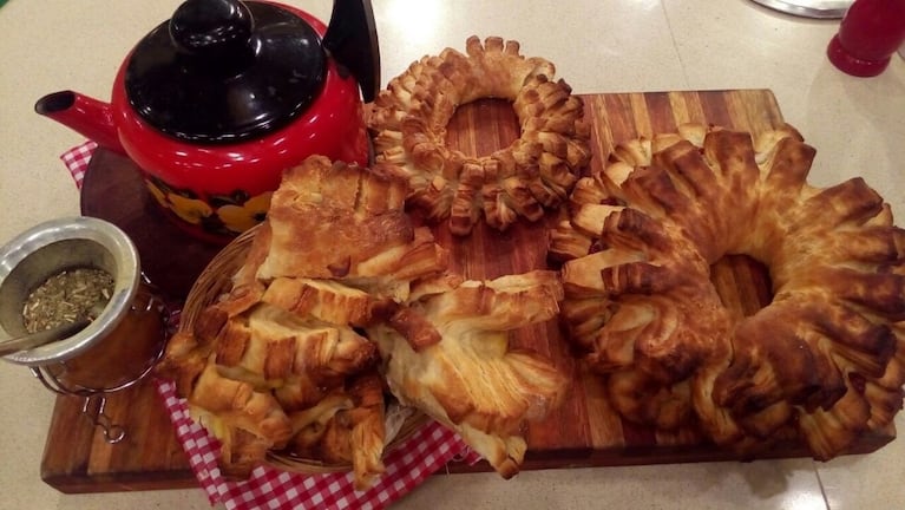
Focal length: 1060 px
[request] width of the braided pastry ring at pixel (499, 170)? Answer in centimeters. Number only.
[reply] 15.6
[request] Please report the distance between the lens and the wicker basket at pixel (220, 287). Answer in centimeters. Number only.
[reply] 65.3
